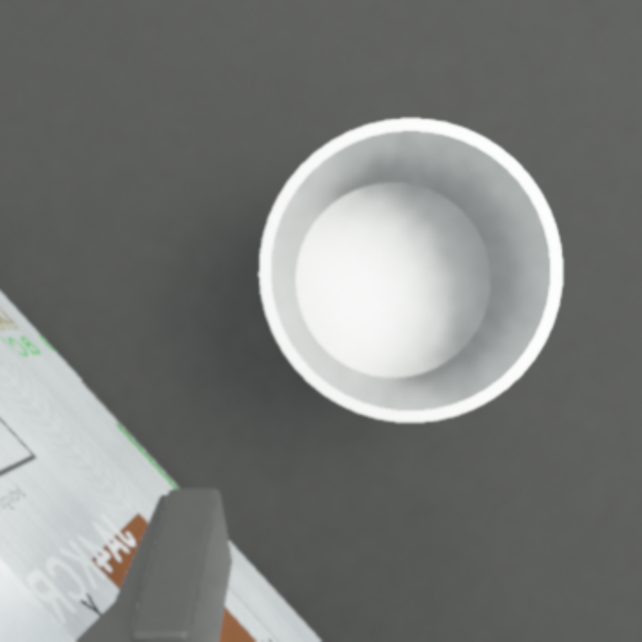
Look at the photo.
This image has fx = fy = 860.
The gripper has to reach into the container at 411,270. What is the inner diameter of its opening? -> 0.056 m
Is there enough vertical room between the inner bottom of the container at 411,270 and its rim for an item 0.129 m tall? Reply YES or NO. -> NO
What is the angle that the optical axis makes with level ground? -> 88°
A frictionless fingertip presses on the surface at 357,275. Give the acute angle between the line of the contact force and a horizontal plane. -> 90°
